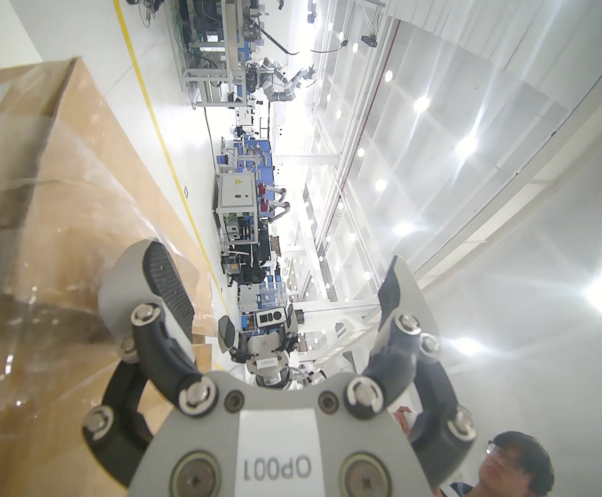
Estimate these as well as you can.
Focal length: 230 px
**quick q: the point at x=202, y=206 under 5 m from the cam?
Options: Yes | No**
Yes

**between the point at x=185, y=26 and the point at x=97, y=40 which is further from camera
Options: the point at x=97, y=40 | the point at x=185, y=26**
the point at x=185, y=26

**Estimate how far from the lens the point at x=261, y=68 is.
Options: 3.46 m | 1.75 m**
3.46 m

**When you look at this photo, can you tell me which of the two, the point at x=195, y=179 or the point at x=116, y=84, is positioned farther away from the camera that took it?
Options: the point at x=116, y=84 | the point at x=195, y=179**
the point at x=195, y=179

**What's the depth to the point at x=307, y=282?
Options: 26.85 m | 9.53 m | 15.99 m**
9.53 m

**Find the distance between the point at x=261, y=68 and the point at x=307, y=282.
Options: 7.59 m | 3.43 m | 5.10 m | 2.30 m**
7.59 m

